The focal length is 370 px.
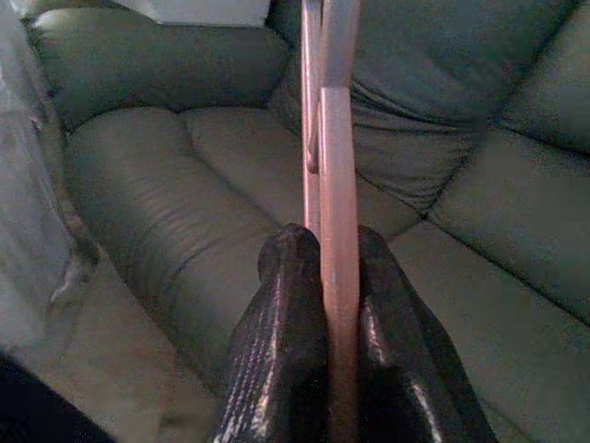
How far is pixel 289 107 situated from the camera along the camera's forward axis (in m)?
0.852

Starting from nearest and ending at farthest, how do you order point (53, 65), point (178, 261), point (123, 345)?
point (178, 261), point (53, 65), point (123, 345)

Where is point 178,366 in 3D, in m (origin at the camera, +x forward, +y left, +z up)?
(0.797, 0.251, -0.321)

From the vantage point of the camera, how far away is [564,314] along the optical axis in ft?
1.951

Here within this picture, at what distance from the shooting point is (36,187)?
73.2 centimetres

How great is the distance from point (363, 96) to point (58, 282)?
31.30 inches

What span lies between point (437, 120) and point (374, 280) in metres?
0.735

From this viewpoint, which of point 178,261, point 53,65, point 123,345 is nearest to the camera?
point 178,261

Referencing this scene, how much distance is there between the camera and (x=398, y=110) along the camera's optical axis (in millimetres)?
738

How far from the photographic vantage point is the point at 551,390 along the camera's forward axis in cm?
46.5

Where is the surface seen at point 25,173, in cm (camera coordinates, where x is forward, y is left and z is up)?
(68.9, 50.2, 8.0)

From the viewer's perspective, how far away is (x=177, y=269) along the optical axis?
1.638ft

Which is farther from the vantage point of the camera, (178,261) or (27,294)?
(27,294)

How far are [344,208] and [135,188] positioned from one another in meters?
0.572

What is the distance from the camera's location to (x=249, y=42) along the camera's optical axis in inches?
33.89

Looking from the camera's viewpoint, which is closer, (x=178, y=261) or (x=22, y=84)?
(x=178, y=261)

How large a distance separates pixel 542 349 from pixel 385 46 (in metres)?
0.581

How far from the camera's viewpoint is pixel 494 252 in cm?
66.2

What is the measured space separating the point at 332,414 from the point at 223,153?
2.231 feet

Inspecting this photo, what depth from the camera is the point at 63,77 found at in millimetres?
633

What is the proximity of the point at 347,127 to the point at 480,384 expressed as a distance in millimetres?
490

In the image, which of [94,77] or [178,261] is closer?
[178,261]

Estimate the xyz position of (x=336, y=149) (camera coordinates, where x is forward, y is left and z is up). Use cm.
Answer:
(7.1, -0.8, 1.3)
